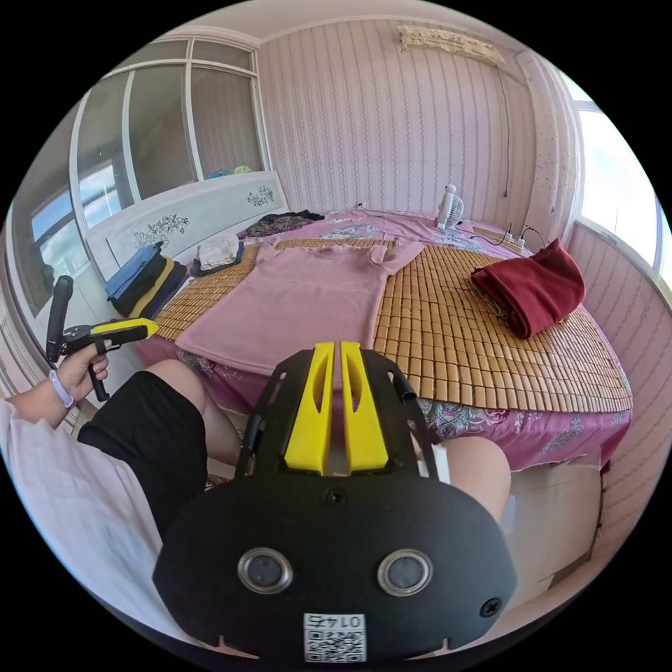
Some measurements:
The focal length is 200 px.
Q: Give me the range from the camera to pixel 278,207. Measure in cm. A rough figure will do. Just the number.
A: 192
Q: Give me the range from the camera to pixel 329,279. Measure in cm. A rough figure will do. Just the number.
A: 68
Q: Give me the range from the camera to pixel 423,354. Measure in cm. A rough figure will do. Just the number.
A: 40
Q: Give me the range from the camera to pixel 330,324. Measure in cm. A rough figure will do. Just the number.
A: 50
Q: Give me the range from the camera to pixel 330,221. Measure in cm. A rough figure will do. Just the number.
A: 149
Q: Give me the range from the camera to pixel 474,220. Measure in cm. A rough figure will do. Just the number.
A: 156
